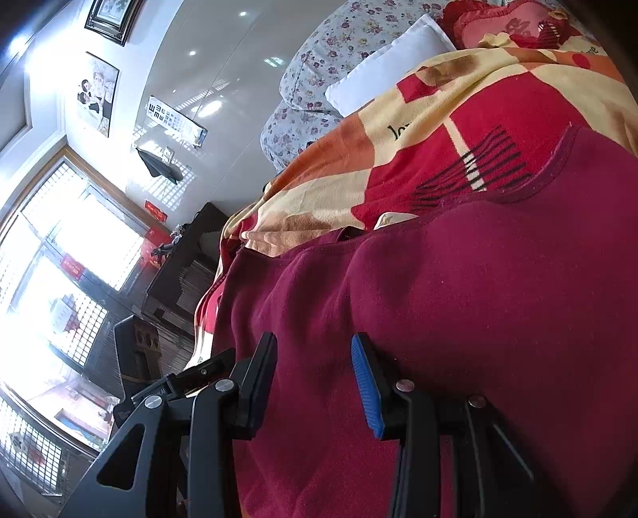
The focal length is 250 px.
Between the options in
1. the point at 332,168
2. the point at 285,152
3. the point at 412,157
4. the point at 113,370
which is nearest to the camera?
the point at 412,157

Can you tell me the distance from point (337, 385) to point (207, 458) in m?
0.089

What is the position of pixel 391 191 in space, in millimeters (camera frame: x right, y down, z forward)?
(80, -86, 235)

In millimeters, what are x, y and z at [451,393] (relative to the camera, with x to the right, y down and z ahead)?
(56, 49, 81)

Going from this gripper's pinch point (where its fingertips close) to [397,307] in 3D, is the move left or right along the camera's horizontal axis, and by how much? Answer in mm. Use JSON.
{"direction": "right", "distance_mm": 36}

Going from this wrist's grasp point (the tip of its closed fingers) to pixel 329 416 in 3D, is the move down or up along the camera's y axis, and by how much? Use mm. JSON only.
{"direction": "down", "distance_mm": 41}

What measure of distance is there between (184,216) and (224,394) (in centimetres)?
229.4

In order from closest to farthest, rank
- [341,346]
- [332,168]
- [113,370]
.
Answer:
[341,346] < [332,168] < [113,370]

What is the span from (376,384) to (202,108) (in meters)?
1.528

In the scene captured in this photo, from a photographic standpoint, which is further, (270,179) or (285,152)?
(270,179)

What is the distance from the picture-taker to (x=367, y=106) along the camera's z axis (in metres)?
0.307

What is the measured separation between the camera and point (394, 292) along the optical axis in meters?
0.110

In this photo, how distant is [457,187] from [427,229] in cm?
8.7

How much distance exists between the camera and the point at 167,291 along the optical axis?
4.518ft

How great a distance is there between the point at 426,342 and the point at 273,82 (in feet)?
4.018

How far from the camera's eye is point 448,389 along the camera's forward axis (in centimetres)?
8.2

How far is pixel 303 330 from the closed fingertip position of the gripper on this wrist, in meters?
0.024

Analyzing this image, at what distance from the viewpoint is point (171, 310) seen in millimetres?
1371

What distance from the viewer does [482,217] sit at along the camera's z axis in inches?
3.48

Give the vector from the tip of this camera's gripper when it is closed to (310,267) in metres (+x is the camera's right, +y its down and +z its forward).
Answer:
(-0.004, -0.042, 0.044)

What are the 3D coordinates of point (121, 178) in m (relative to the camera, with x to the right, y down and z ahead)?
(-1.888, -0.941, 1.693)

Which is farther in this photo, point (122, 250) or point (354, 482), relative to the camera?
point (122, 250)

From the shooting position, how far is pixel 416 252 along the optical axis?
0.113m

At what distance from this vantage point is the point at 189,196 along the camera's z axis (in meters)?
1.719

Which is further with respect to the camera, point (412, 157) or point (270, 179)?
point (270, 179)

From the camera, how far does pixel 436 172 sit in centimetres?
19.3

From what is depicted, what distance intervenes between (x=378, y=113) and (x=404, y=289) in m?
0.307
